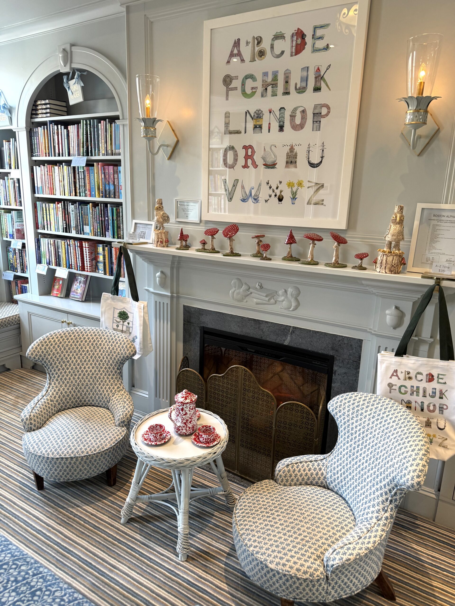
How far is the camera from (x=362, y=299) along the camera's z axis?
6.90ft

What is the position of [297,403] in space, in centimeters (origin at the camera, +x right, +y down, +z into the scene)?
(38, 55, 224)

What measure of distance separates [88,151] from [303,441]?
262cm

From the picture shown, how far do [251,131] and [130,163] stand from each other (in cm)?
91

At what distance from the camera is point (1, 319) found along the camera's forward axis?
144 inches

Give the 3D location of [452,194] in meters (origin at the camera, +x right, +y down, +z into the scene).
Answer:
(0.99, -0.48, 1.81)

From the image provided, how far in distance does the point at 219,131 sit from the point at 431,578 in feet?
8.05

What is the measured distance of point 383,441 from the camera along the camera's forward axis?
1688 mm

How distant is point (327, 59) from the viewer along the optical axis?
77.1 inches

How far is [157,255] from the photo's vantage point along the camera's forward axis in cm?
265

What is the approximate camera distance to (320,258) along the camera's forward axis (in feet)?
7.11

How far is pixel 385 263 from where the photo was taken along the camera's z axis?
1.88 metres

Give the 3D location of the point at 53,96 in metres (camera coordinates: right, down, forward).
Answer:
(-1.49, -1.78, 3.54)

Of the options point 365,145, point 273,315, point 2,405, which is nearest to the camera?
point 365,145

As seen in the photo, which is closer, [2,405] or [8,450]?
[8,450]

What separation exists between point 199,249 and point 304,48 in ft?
3.84

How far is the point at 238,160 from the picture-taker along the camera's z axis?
2.29m

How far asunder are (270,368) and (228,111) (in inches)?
59.1

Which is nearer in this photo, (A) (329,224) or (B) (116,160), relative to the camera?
(A) (329,224)

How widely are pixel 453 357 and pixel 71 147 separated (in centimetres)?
306

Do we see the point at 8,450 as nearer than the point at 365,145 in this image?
No

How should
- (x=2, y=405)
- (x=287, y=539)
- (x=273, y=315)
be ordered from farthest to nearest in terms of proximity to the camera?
1. (x=2, y=405)
2. (x=273, y=315)
3. (x=287, y=539)

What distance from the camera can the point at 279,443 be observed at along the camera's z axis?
2357 millimetres
